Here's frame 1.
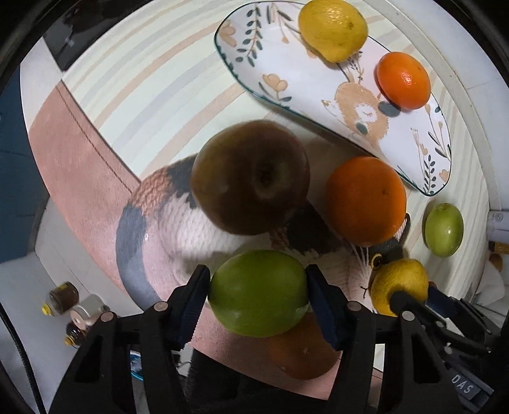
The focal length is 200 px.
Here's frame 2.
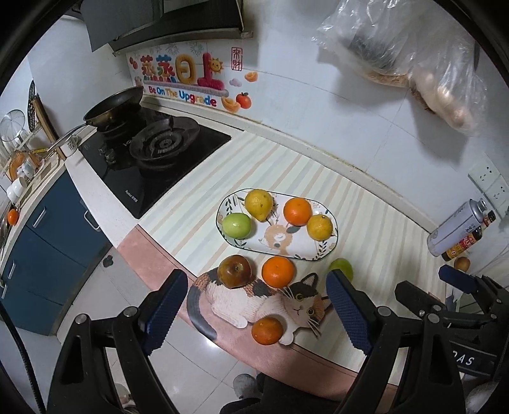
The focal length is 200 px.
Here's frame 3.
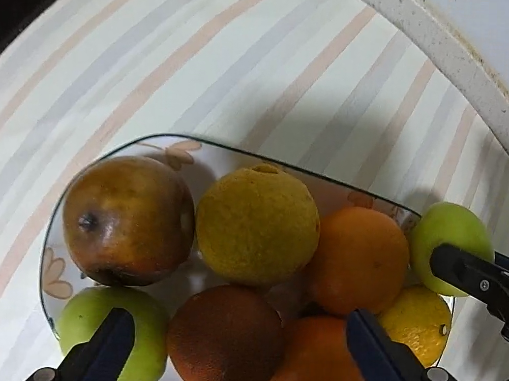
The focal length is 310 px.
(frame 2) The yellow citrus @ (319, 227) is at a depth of 391 millimeters.
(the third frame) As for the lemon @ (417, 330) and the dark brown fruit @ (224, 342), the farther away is the lemon.
